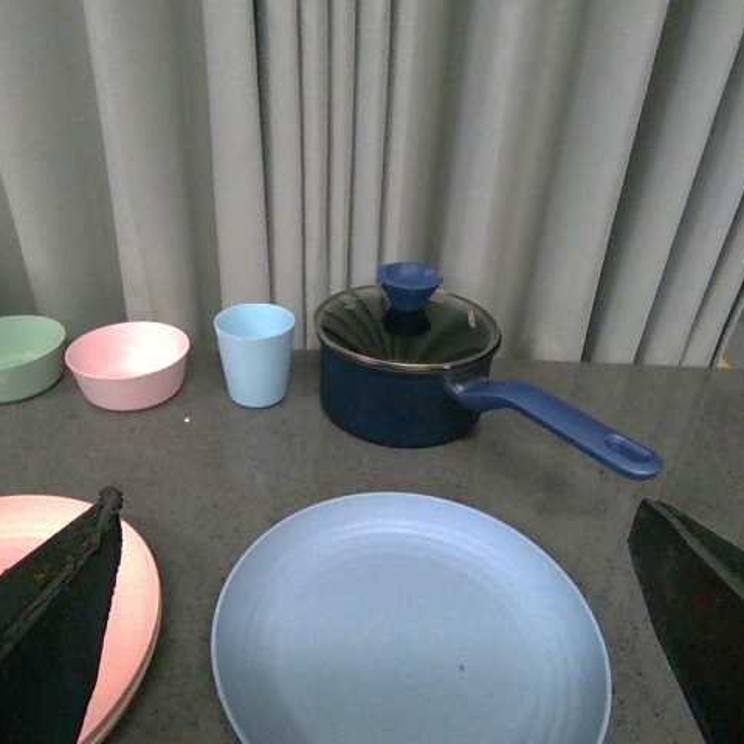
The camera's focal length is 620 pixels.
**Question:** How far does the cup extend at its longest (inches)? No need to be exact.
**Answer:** 4 inches

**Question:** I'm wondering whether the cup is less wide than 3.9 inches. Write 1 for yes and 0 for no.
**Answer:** 1

